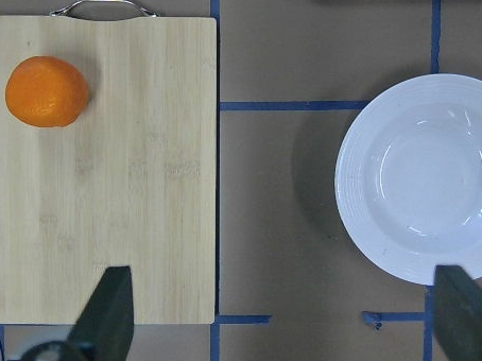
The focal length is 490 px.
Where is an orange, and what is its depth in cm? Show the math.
Position in the image: (47, 88)
Edges: (5, 91), (88, 91)
Size in the image = 88 - 5 = 83 px
Actual size ≈ 7.6 cm
Depth = focal length · actual size / size in the image = 490 · 7.6 / 83 = 44.9 cm
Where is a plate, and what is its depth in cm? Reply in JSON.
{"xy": [443, 175], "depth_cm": 53.9}
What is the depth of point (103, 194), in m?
0.533
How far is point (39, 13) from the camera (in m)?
0.532
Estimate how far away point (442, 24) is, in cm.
53.7
